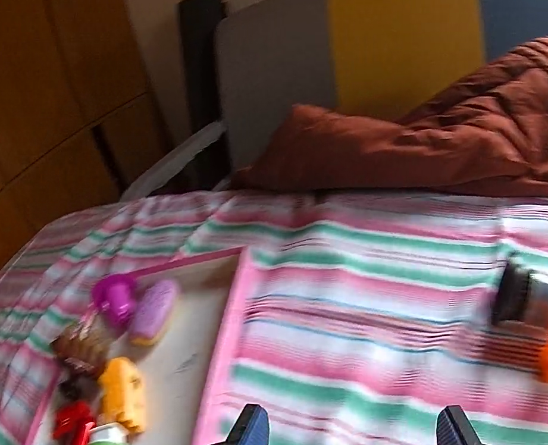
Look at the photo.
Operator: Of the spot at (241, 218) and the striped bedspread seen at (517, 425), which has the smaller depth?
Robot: striped bedspread seen at (517, 425)
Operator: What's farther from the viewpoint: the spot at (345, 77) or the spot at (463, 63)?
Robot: spot at (345, 77)
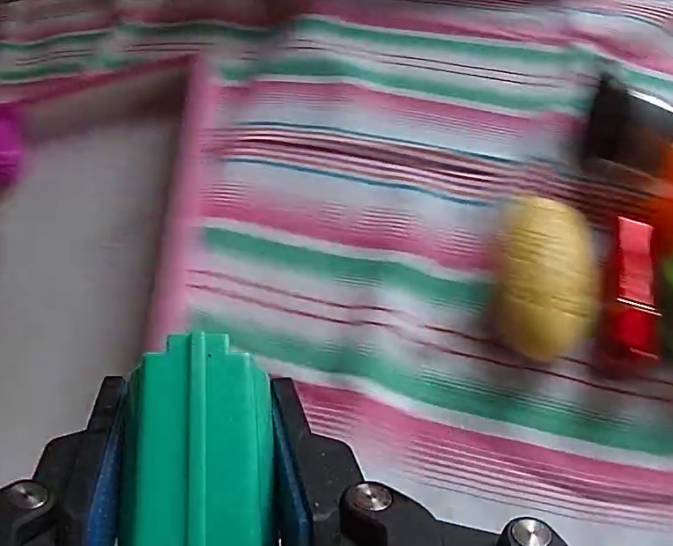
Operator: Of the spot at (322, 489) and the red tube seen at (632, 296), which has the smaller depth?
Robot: spot at (322, 489)
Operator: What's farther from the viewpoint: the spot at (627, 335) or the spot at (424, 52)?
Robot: spot at (424, 52)
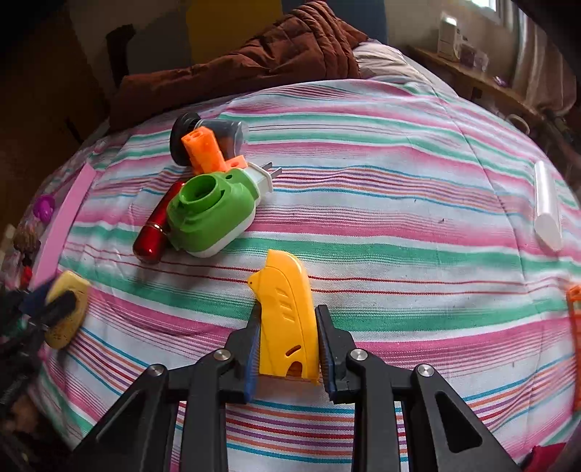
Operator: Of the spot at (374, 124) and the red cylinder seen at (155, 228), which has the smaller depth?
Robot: red cylinder seen at (155, 228)
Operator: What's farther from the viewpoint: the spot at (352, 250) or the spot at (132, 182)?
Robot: spot at (132, 182)
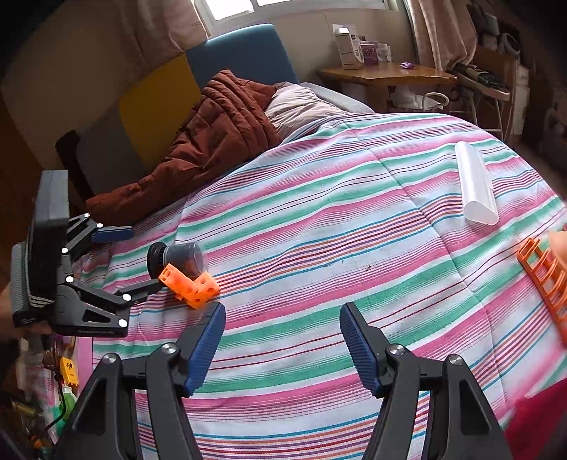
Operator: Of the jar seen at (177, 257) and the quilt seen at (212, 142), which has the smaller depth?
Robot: jar
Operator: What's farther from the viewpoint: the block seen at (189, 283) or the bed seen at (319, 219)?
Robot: bed
